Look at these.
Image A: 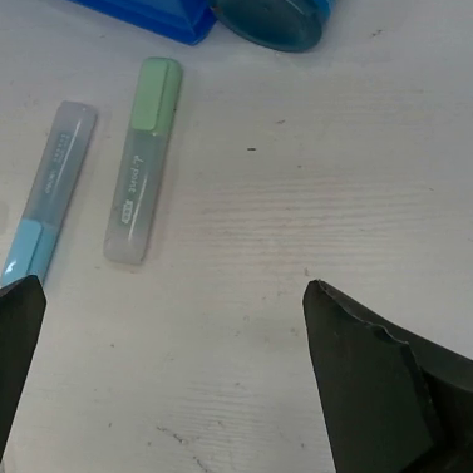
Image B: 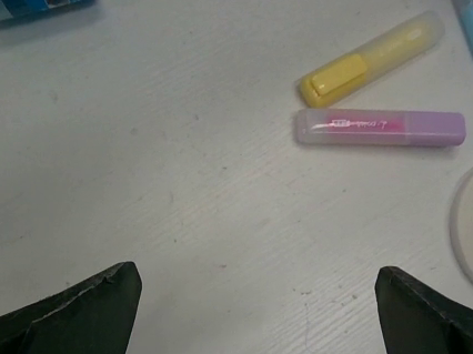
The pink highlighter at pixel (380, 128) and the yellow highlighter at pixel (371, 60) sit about 1.9 in from each other.
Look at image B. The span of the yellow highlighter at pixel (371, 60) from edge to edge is 0.9 in.
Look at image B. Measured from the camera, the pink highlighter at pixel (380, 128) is 11.5 in away.
